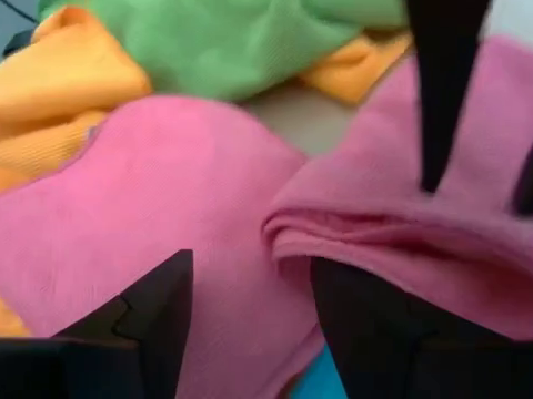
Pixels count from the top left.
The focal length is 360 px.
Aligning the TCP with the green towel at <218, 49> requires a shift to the left.
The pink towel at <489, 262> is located 6.4 centimetres from the end effector's fingertips.
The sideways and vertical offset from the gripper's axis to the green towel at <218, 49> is 1.4 centimetres to the left and 6.6 centimetres up.
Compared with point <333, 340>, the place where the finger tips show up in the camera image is higher.
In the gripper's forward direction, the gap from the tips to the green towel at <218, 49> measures 14.6 centimetres.
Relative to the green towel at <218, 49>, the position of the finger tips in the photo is lower.
